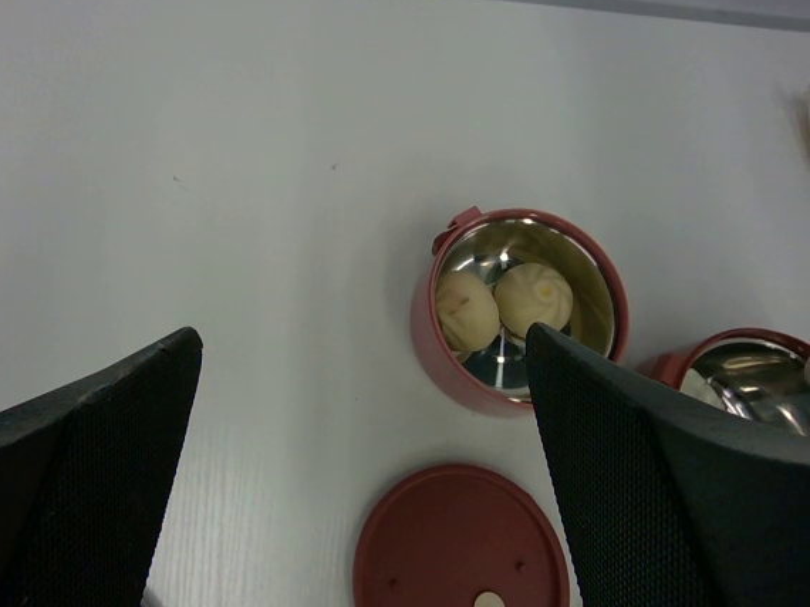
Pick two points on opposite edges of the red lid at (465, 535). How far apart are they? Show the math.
Physical size ≈ 13.7 cm
Edges: (361, 535), (556, 535)
Size in pixels = 556 − 361 = 195 px
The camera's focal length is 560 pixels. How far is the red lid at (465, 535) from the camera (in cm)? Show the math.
Distance = focal length × physical size ÷ size in pixels = 560 × 13.7 ÷ 195 = 39.3 cm
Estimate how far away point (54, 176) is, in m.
0.447
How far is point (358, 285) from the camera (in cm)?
44.2
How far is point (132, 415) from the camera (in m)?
0.106
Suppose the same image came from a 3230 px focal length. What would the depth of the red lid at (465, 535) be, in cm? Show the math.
Distance = focal length × physical size ÷ size in pixels = 3230 × 13.7 ÷ 195 = 226.9 cm
